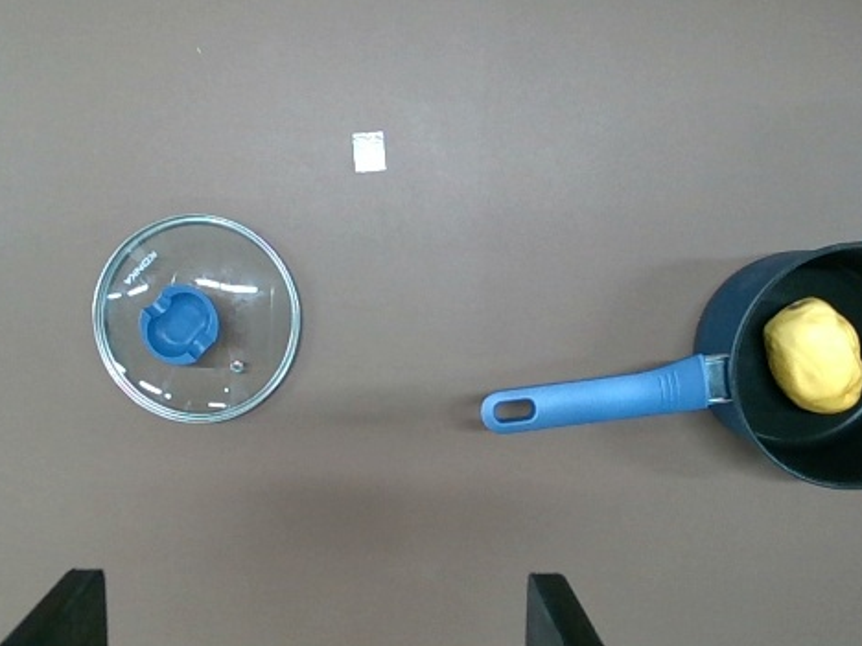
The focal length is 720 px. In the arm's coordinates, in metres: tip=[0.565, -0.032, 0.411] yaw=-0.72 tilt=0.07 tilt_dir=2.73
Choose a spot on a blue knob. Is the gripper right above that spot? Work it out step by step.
Blue knob: pixel (181, 323)
Going straight down, the gripper lands at: (389, 337)
Gap right in the image ≈ -0.152 m
Gap up in the image ≈ 0.020 m
Image right, in the arm's axes = (cos(yaw), sin(yaw)) = (cos(-0.72), sin(-0.72)) = (0.752, -0.659)
Image up, in the arm's axes = (-sin(yaw), cos(yaw)) = (0.659, 0.752)
Move = gap right · image right + gap up · image up = -0.152 · (0.752, -0.659) + 0.020 · (0.659, 0.752) = (-0.101, 0.115) m
Target = tip + move = (0.565, -0.032) + (-0.101, 0.115) = (0.464, 0.083) m
Length of the move = √((-0.101)² + 0.115²) = 0.153 m
Lined up (within 0.02 m)? 0.153 ≥ 0.02, so no
